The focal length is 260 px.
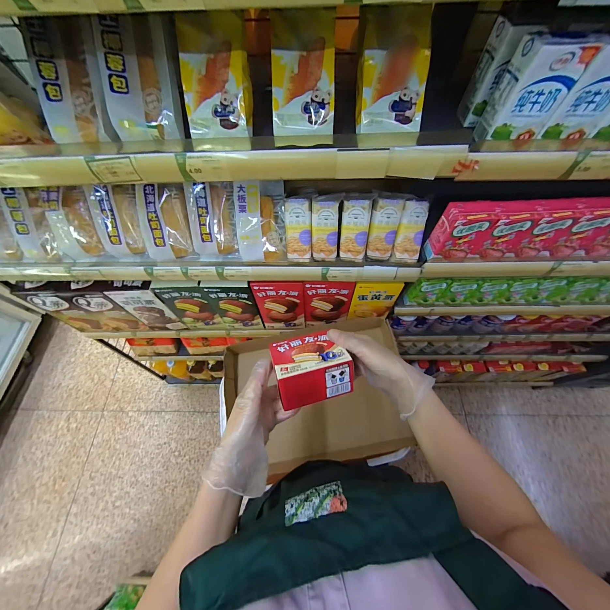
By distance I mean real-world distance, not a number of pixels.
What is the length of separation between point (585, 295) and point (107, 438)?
182.8cm

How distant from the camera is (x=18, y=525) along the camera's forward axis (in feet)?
3.504

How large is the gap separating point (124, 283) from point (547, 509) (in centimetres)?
184.6

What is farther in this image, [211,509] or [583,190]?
[583,190]

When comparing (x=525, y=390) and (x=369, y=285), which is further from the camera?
(x=525, y=390)

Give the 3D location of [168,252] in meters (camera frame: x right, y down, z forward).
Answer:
(-0.264, -0.101, 0.501)

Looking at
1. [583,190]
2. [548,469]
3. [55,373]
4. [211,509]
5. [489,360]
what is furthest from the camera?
[55,373]

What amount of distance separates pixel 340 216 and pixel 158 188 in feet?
1.065

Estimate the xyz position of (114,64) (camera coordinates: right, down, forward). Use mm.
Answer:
(-236, -298, 321)

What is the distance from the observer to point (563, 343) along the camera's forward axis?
2.886ft

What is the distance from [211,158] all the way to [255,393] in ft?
1.069

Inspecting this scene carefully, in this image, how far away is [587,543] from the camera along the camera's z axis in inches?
42.39

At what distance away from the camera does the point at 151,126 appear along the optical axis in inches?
13.54

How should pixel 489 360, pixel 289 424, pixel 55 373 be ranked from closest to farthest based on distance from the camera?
1. pixel 289 424
2. pixel 489 360
3. pixel 55 373

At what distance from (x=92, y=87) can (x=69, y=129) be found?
0.222 ft

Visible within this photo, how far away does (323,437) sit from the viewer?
60.8cm

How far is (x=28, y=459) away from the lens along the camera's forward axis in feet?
3.878

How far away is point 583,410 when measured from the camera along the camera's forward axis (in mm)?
1289

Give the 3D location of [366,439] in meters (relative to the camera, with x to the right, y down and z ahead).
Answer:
(0.140, 0.307, 0.591)

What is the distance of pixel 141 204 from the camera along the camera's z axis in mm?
465

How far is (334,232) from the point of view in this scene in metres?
0.466

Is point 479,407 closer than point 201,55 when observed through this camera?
No

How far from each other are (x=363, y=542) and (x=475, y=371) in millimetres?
1088
